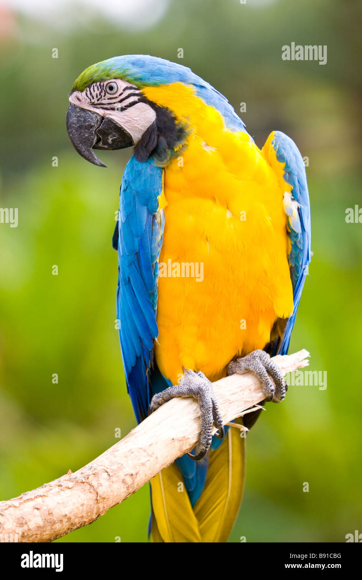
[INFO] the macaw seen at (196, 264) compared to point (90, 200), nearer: The macaw seen at (196, 264)
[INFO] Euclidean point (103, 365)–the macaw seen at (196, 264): 290 millimeters
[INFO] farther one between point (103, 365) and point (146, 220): Point (103, 365)
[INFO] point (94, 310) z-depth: 1009 millimeters
